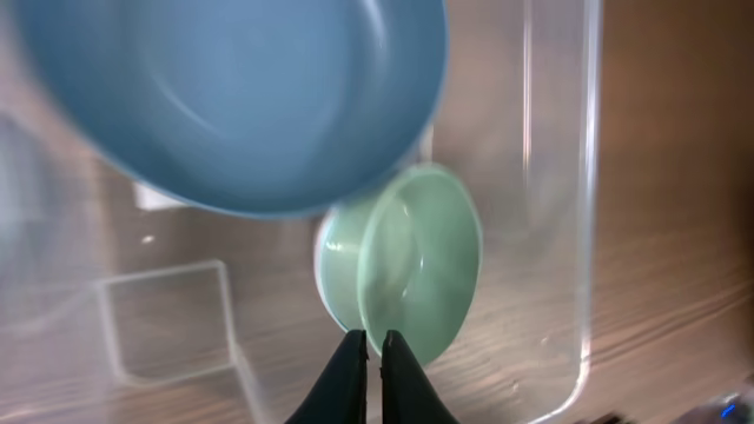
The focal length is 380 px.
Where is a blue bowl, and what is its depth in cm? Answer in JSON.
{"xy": [255, 101], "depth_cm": 24.4}
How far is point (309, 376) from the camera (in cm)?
29.4
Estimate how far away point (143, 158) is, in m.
0.184
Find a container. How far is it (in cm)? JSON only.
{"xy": [169, 328], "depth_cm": 24.9}
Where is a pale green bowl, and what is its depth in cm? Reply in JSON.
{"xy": [398, 240], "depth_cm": 29.0}
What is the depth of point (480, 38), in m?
0.324
